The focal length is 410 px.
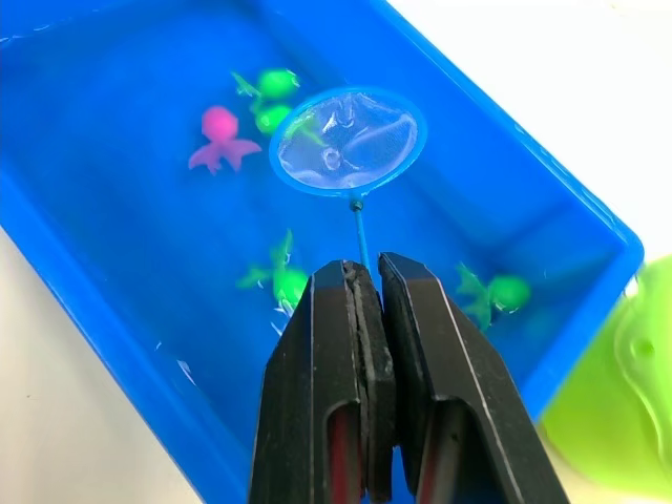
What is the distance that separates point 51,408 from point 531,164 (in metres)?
0.230

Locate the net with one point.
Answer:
[347,142]

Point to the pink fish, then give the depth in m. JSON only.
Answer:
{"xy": [222, 138], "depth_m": 0.212}

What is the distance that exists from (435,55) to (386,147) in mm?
60

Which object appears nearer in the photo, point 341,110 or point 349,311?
point 349,311

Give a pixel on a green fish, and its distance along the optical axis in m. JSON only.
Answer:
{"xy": [275, 83], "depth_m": 0.228}

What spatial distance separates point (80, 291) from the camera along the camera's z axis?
0.411ft

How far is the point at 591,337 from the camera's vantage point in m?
0.155

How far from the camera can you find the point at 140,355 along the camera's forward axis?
0.390 feet

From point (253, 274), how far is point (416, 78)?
130 millimetres

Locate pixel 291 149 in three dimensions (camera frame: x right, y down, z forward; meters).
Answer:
(-0.021, -0.045, 0.190)

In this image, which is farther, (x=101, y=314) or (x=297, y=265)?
(x=297, y=265)

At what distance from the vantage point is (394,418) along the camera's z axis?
62 millimetres

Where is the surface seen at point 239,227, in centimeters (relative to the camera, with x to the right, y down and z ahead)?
(-4.7, -1.0, 20.0)

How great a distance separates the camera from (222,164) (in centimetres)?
21.0

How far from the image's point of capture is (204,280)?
7.29 inches

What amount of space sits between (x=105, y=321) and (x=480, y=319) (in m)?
0.164

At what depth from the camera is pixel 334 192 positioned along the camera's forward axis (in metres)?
0.180

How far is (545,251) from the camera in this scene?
0.671 ft

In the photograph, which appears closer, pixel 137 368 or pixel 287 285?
pixel 137 368
